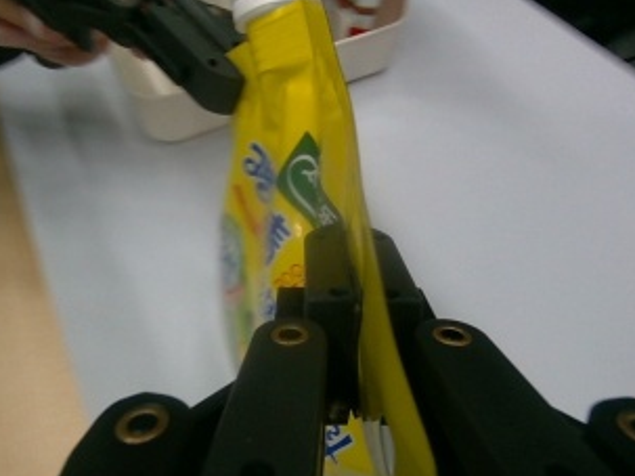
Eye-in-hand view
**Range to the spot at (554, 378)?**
~25.5 cm

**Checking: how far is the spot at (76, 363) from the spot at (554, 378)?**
~26.6 cm

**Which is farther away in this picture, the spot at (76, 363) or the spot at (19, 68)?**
the spot at (19, 68)

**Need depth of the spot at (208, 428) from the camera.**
~6.1 cm

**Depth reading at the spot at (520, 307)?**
~27.9 cm

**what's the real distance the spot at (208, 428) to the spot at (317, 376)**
~1.7 cm

